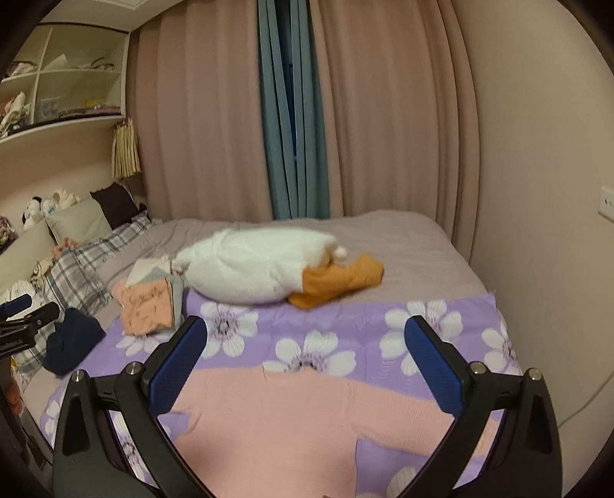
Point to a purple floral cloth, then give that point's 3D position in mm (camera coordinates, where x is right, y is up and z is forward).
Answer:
(345,326), at (103, -207, 610)

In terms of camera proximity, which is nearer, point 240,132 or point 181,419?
point 181,419

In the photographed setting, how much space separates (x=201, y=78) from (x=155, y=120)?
1.543 feet

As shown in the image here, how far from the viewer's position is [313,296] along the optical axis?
0.665 m

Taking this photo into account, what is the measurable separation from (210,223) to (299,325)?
3.446 feet

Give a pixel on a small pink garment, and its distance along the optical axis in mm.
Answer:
(307,414), 416 mm

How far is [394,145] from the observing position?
3.711ft

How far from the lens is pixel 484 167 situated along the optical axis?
103.8 cm

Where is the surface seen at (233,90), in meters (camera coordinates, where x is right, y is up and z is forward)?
(-0.445, 0.954, 1.113)

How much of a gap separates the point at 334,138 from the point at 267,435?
1.273 metres

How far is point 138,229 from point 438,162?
1.844m

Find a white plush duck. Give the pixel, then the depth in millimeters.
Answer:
(261, 268), 639 millimeters

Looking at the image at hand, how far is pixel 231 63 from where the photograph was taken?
1031 millimetres

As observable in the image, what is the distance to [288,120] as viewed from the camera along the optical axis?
1.150 metres

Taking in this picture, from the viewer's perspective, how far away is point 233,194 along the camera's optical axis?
1402 millimetres

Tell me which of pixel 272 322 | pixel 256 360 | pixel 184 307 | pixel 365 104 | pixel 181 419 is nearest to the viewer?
pixel 181 419

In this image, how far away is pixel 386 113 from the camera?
1.064 metres

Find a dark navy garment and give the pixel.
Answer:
[73,341]

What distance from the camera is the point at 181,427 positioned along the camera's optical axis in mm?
368

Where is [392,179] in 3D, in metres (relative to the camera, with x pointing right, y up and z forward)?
(0.471, 0.395, 1.214)

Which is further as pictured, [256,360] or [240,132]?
[240,132]
